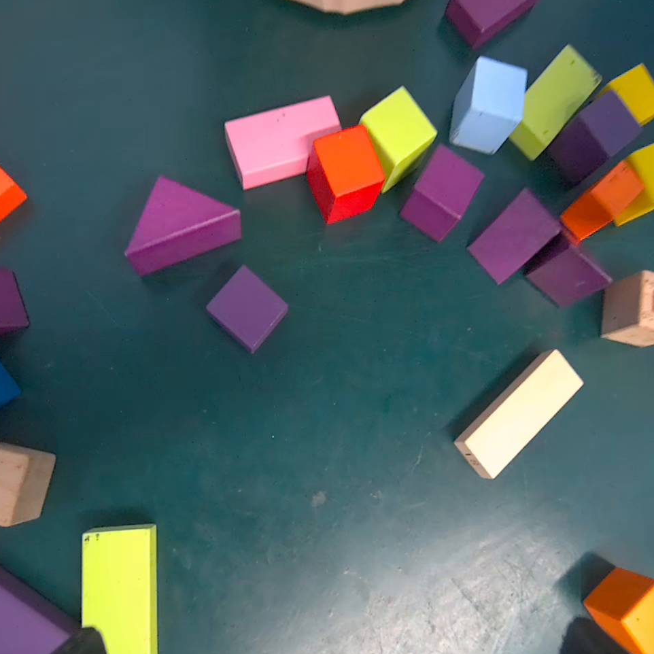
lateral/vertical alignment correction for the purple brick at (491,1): Right: 9.4 cm, up: 15.0 cm.
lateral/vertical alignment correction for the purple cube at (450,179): Right: 6.3 cm, up: 6.6 cm.
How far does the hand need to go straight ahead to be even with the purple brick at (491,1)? Roughly 26.8 cm.
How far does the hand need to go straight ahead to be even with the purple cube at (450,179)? Roughly 19.2 cm.
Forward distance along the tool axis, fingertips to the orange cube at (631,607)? Roughly 9.4 cm.
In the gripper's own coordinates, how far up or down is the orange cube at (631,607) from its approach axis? Down: 11.3 cm.
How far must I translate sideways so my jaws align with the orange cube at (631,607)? Right: 15.2 cm.
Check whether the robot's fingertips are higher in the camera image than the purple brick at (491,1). No.
